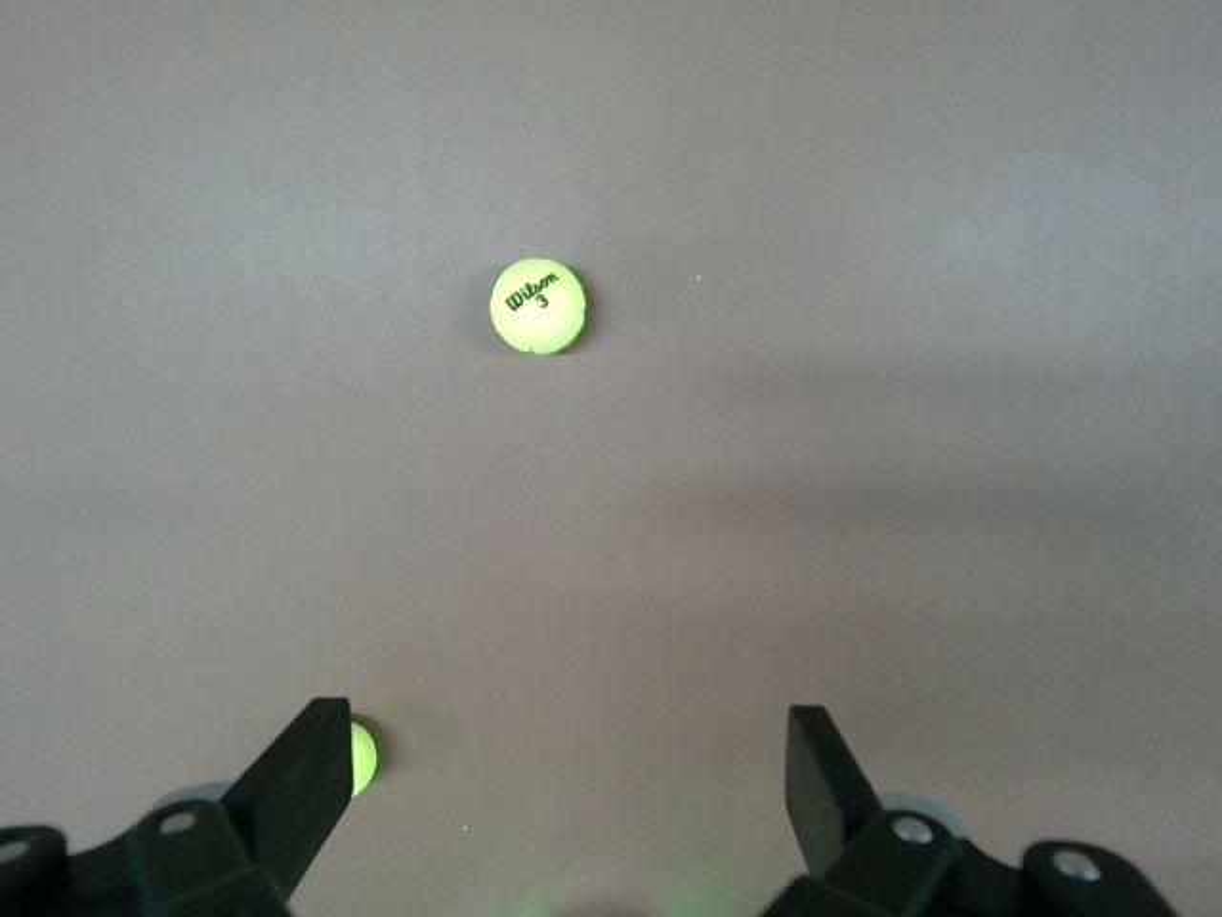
<question>I'm about to grab the ball. How wide is it, in centimetres? No need to be exact. Just the number.</question>
<answer>7</answer>
